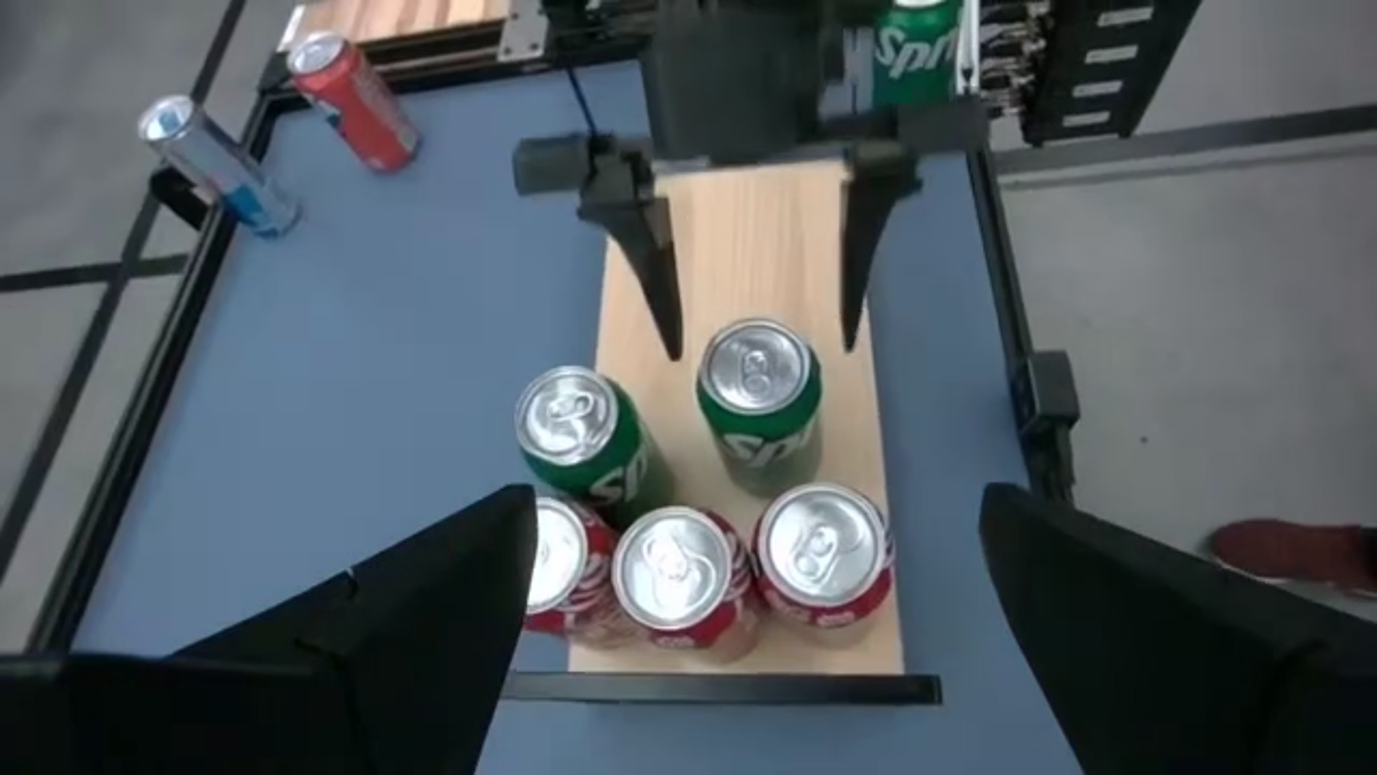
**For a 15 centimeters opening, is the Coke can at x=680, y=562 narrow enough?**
Yes

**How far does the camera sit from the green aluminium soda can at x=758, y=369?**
Approximately 33.9 centimeters

